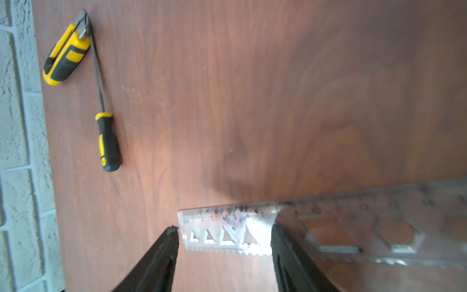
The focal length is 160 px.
**If a plan requires the yellow-black screwdriver at (107, 141) to be right of the gripper in the camera view, is that requirement met?**
no

**Taking max over x of the image's centre point and the utility knife at (65, 55), which would be picked, the centre or the object?**
the centre

